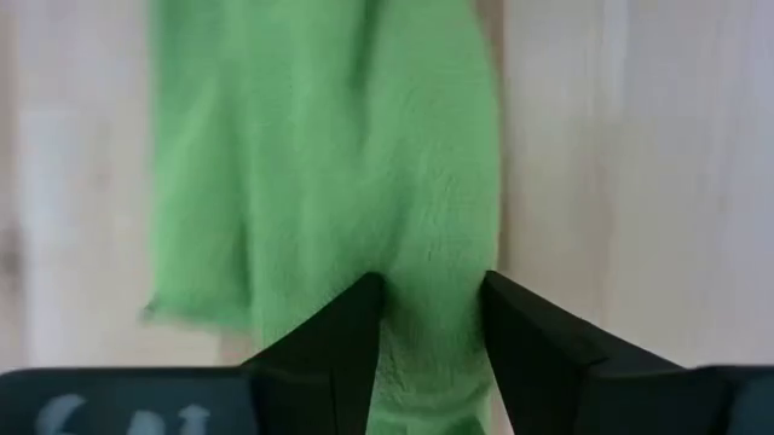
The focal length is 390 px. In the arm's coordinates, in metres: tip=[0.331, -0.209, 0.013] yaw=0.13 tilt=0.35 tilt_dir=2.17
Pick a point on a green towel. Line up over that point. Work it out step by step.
Green towel: pixel (434, 303)
Going straight down, the gripper lands at: (426, 289)
Offset right in the picture ~ 0.003 m
Offset up in the picture ~ -0.002 m
Picture right, in the arm's axes = (cos(yaw), sin(yaw)) = (cos(0.13), sin(0.13)) = (0.992, 0.130)
Picture up, in the arm's axes = (-sin(yaw), cos(yaw)) = (-0.130, 0.992)
Move = offset right * picture right + offset up * picture up = 0.003 * (0.992, 0.130) + (-0.002) * (-0.130, 0.992) = (0.003, -0.002) m
Target = tip + move = (0.331, -0.209) + (0.003, -0.002) = (0.334, -0.211) m
Distance to move = sqrt(0.003**2 + (-0.002)**2) = 0.004 m
Lined up before the move (within 0.02 m)? 0.004 < 0.02, so yes
